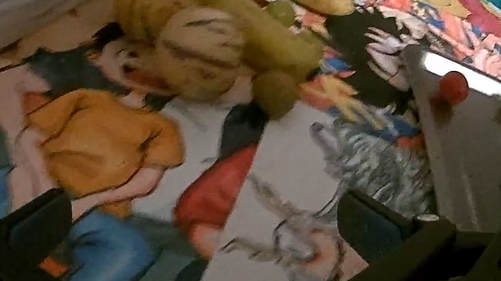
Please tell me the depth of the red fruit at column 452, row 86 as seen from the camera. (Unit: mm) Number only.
304
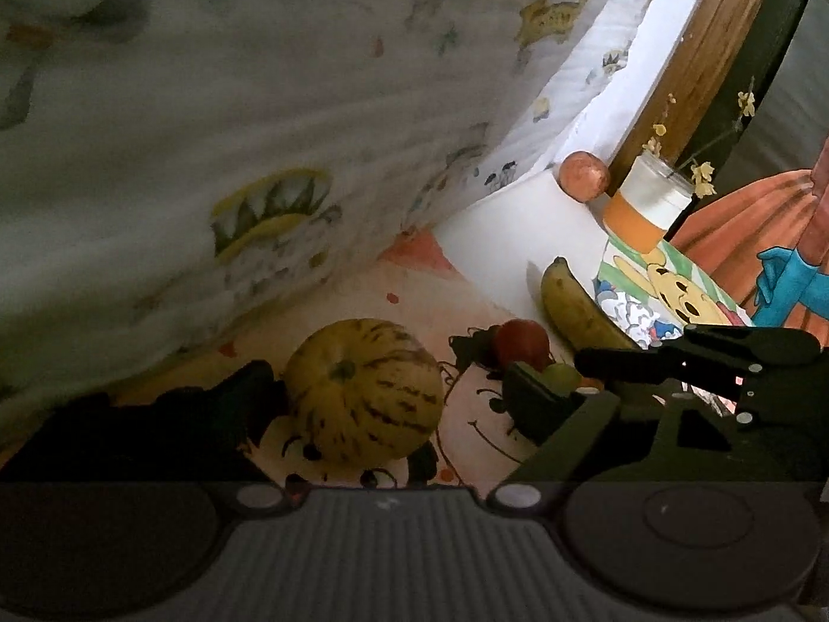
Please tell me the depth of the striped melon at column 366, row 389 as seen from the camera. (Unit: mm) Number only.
128
